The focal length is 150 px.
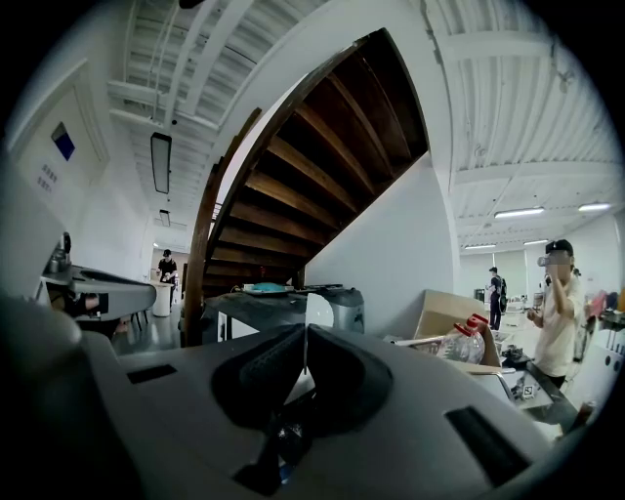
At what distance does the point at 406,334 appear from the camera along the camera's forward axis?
112.7 centimetres

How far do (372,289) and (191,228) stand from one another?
4.91 meters

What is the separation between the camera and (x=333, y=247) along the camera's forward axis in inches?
70.56

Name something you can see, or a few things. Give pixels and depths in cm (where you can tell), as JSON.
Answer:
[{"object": "scoop", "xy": [318, 309], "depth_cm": 13.0}, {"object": "person", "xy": [559, 317]}]

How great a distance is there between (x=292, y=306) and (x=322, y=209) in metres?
1.11

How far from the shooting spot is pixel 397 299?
1.26 metres

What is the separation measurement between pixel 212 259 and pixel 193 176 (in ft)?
4.97

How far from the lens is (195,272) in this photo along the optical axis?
1165 millimetres

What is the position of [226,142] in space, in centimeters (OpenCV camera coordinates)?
(-75.9, -102.4, 105.9)

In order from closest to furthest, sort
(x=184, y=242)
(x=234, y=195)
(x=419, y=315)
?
1. (x=234, y=195)
2. (x=419, y=315)
3. (x=184, y=242)

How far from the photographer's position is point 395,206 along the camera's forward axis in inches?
53.65

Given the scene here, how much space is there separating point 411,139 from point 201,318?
7.268ft

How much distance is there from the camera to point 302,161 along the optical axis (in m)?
0.95

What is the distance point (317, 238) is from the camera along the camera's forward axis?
5.657 feet

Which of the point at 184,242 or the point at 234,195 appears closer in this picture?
the point at 234,195

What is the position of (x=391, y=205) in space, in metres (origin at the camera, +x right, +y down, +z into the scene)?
(0.868, -0.505, 1.396)

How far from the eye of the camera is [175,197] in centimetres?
218.5
